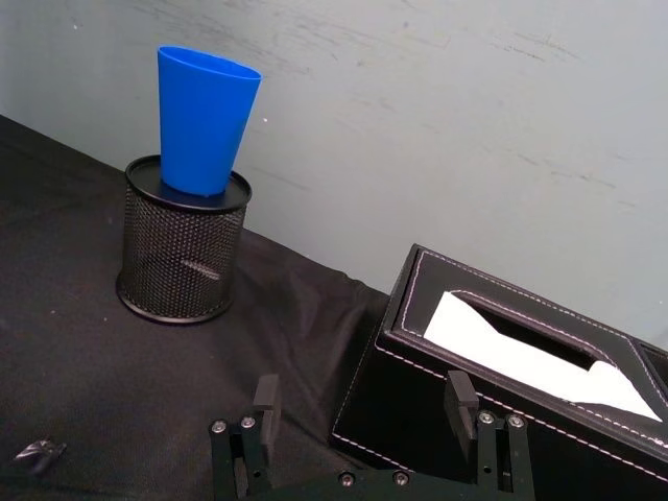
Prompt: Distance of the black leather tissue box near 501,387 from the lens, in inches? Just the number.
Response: 7.9

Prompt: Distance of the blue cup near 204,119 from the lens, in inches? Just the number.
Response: 9.5

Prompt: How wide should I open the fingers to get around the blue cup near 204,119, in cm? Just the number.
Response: 5.0

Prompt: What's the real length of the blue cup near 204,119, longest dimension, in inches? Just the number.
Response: 3.7

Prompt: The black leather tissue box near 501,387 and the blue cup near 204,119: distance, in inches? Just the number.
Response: 8.6

